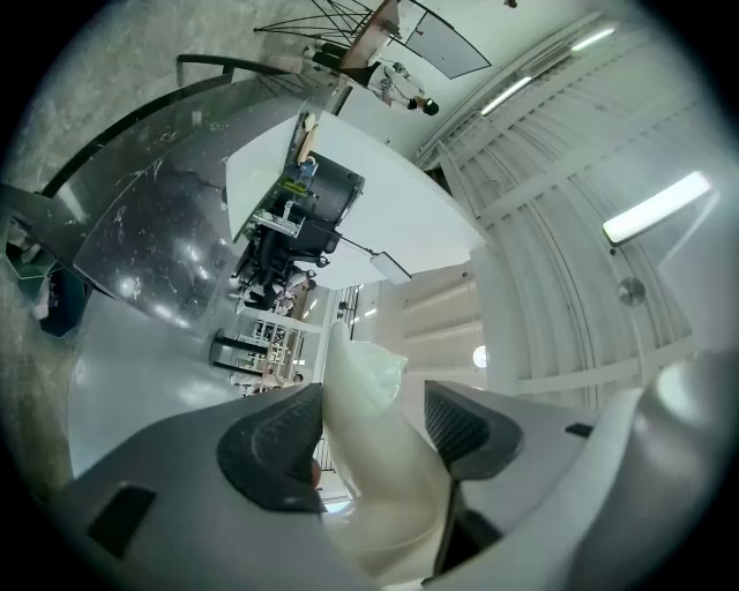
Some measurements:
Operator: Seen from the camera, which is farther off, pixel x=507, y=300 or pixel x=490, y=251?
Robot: Pixel x=490, y=251.
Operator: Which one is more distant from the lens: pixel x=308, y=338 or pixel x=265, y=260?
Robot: Pixel x=308, y=338.
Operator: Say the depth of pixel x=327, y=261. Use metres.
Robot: 2.39 m.
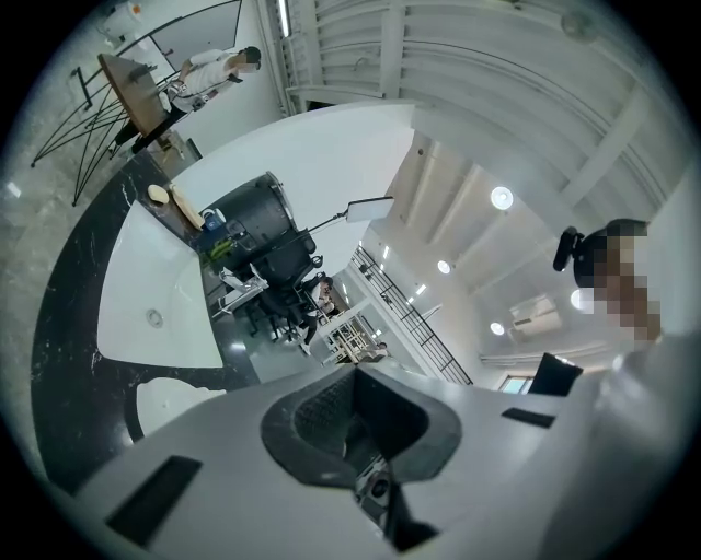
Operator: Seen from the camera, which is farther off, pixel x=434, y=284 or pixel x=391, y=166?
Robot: Pixel x=434, y=284.
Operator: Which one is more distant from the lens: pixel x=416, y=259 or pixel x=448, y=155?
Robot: Pixel x=416, y=259.
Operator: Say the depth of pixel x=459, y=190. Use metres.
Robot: 4.42 m.
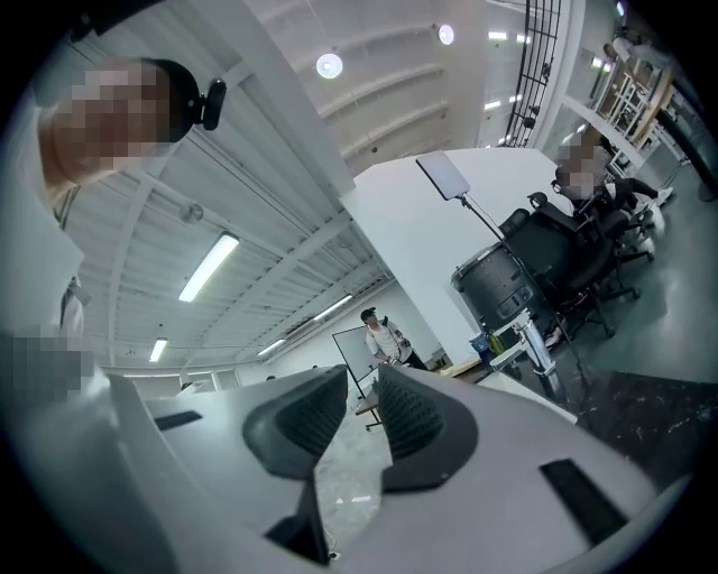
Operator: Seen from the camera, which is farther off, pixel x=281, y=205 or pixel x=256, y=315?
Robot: Pixel x=256, y=315.
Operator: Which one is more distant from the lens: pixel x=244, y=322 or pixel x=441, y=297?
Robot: Pixel x=244, y=322.
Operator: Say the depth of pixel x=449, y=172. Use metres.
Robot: 1.07 m.
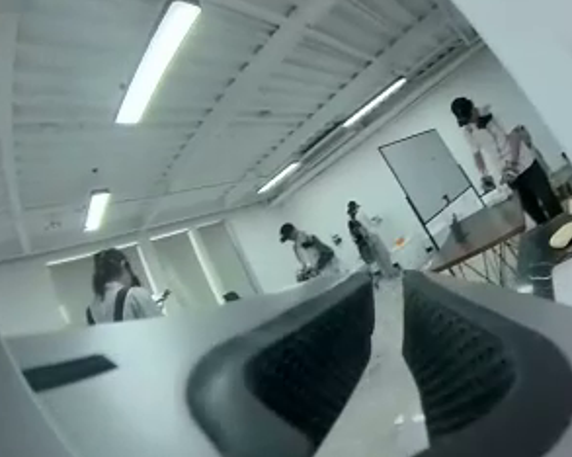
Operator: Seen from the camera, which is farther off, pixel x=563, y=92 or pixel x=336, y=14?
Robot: Pixel x=336, y=14.
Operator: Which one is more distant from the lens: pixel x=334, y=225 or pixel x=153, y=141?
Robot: Pixel x=334, y=225.
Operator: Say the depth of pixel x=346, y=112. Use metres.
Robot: 4.34 m.
